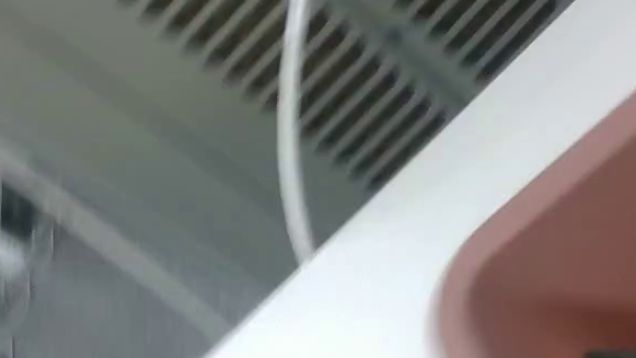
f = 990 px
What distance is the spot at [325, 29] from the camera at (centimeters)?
80.4cm.
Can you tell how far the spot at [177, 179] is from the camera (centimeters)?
79.1cm.
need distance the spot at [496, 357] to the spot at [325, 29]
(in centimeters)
52.9cm.
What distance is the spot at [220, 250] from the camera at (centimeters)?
82.1cm.
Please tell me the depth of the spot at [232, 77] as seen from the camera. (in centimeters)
78.1cm.
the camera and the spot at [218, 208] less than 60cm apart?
Nope.
